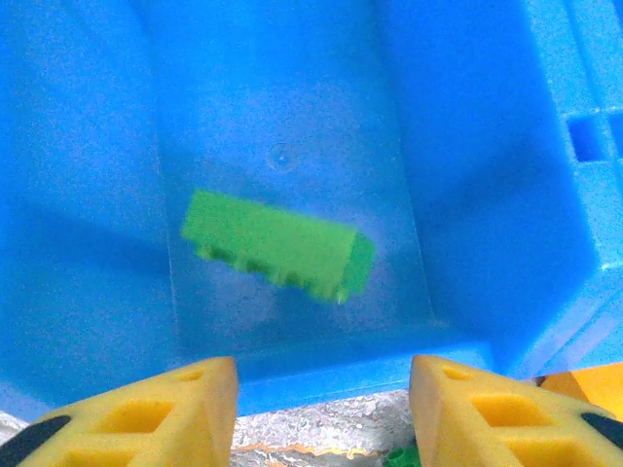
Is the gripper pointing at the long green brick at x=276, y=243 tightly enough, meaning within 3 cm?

yes

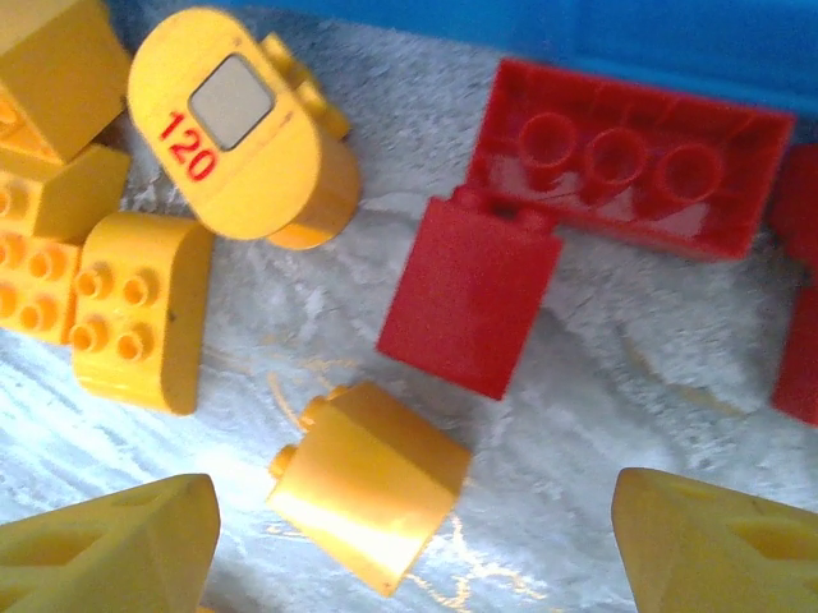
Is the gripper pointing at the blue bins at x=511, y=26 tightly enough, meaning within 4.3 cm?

no

